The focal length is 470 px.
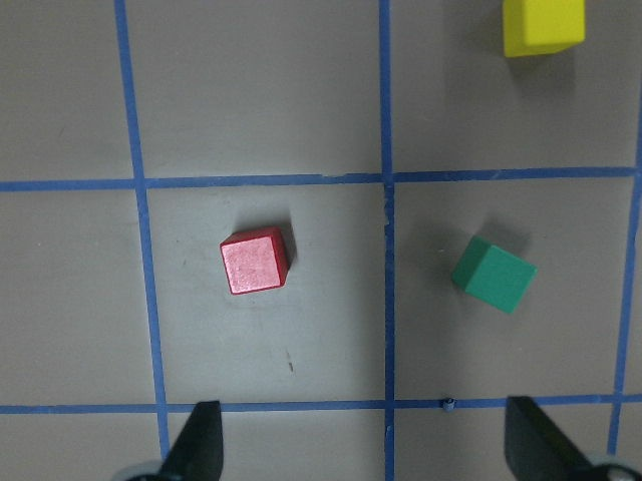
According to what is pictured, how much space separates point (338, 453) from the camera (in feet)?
1.653

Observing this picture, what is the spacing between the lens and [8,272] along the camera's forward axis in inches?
18.37

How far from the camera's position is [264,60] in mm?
428

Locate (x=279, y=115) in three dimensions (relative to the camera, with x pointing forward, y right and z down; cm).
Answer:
(43.8, -4.2, -11.9)

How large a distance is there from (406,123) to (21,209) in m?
0.383

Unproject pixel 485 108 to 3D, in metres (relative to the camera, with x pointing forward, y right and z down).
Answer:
(0.436, 0.151, -0.125)

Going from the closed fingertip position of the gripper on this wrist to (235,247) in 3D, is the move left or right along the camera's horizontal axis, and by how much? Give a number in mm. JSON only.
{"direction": "left", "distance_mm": 90}

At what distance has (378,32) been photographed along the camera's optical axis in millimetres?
424

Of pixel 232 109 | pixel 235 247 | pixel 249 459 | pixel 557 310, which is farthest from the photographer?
pixel 249 459

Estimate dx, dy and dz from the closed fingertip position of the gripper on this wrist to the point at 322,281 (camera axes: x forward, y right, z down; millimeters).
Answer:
(308, -14, -18)

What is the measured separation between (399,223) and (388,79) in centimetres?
13.6

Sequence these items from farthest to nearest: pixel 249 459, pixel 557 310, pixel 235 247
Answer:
pixel 249 459, pixel 557 310, pixel 235 247

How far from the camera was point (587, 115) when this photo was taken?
1.434 feet

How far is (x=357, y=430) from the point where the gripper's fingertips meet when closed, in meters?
0.368

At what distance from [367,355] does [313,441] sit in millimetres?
114

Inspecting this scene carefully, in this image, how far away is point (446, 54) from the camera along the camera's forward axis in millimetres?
427

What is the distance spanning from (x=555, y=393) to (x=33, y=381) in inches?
21.64

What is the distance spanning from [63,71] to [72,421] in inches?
14.10

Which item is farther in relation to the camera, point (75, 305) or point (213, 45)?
point (75, 305)

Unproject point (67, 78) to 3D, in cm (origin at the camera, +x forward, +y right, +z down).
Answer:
(43.2, -23.8, -15.3)

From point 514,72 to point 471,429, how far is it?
14.35 inches

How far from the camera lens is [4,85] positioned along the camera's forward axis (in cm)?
43.3

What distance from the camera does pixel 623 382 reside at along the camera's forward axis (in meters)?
0.487

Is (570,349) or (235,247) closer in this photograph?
(235,247)

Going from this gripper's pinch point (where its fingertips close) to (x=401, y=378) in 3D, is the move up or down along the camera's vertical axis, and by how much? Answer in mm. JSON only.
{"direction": "down", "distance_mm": 85}

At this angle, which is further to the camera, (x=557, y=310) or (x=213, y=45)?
(x=557, y=310)

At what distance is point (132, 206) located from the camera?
45.4 cm
